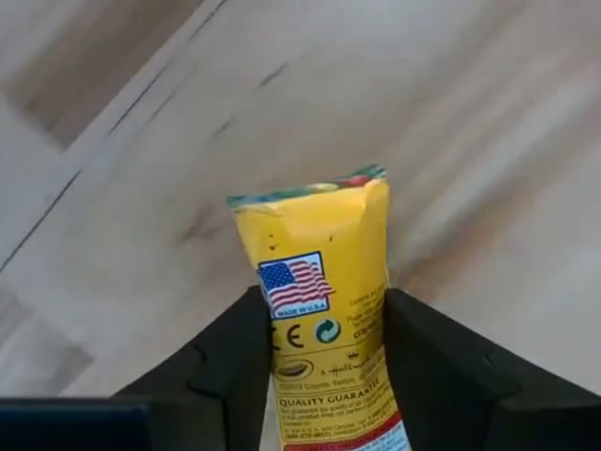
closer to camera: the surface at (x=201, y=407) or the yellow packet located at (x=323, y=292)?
surface at (x=201, y=407)

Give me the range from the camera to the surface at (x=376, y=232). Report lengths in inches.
3.7

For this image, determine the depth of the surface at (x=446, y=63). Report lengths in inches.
4.6

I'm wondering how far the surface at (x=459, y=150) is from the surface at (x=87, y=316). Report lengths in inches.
4.5

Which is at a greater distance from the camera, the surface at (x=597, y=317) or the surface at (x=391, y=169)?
surface at (x=597, y=317)

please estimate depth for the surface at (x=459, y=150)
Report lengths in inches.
4.9

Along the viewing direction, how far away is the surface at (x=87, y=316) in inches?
4.7

